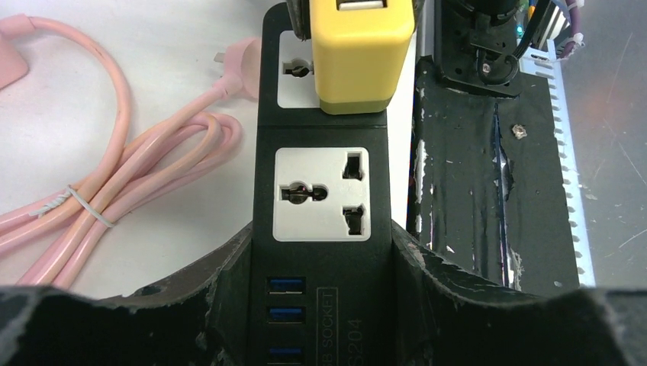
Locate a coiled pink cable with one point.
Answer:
[114, 197]

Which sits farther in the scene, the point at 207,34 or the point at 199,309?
the point at 207,34

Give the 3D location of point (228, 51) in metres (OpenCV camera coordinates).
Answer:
(-0.060, -0.080, 0.198)

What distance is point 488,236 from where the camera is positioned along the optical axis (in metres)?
0.215

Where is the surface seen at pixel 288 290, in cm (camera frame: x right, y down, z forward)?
(-1.3, 3.5, 10.8)

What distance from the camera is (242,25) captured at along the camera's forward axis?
9.46 inches

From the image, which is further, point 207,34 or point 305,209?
point 207,34

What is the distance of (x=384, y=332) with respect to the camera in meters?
0.105

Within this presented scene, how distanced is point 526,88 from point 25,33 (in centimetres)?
35.6

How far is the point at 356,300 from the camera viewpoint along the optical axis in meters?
0.107

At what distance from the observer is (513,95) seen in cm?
25.6

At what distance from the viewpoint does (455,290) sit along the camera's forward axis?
7.3 cm

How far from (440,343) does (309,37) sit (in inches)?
3.68

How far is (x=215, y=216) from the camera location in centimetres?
18.9

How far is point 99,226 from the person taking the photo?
0.165 meters

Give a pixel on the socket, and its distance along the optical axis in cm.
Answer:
(329, 191), 11.6 cm

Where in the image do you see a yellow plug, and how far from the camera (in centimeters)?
[358, 56], 8.8 centimeters

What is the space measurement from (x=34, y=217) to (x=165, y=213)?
0.183ft

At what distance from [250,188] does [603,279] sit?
240 millimetres

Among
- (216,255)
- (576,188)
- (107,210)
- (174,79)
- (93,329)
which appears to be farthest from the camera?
(576,188)
